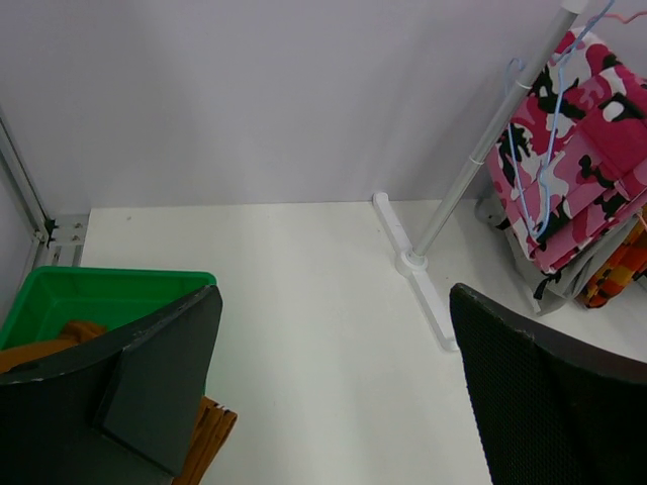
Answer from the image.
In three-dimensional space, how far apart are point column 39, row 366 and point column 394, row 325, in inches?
approximately 24.2 inches
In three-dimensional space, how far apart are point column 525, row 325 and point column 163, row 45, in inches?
approximately 23.0 inches
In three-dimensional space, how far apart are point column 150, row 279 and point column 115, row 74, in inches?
approximately 11.4 inches
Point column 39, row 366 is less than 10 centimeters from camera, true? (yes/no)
yes
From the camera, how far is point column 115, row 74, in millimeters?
approximately 540 millimeters
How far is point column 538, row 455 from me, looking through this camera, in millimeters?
approximately 84 millimeters
